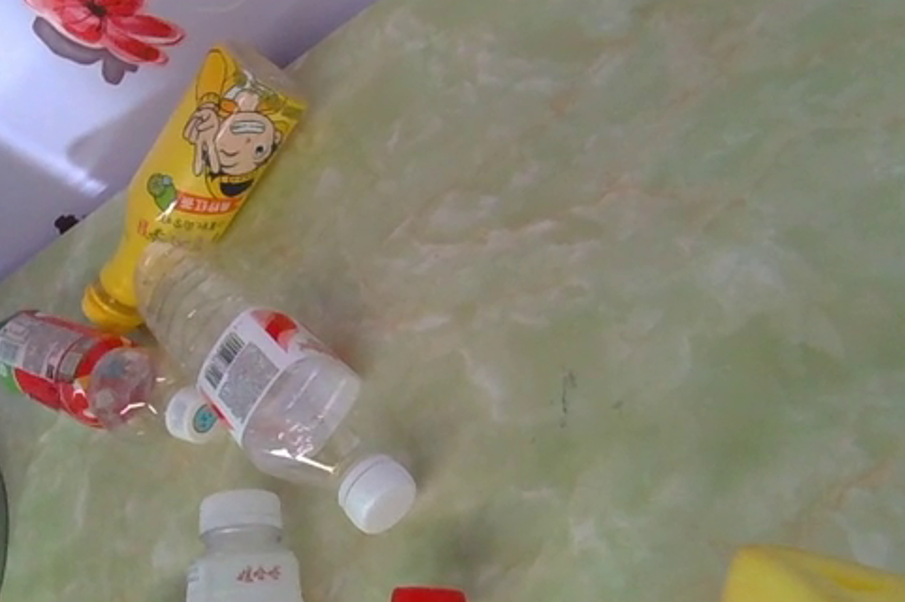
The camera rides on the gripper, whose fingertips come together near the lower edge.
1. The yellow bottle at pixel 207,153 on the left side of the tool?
Yes.
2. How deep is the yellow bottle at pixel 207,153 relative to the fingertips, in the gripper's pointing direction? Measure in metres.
0.365
